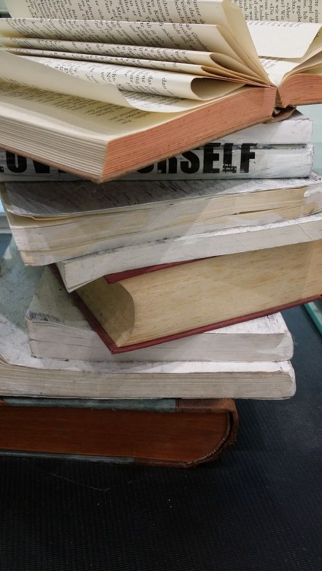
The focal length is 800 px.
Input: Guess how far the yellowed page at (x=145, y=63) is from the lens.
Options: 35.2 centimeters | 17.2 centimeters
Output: 35.2 centimeters
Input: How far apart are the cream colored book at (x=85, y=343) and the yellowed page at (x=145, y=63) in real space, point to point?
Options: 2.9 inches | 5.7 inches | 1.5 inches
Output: 5.7 inches
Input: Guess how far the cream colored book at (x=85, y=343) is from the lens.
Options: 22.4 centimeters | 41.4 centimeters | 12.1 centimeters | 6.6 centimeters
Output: 41.4 centimeters
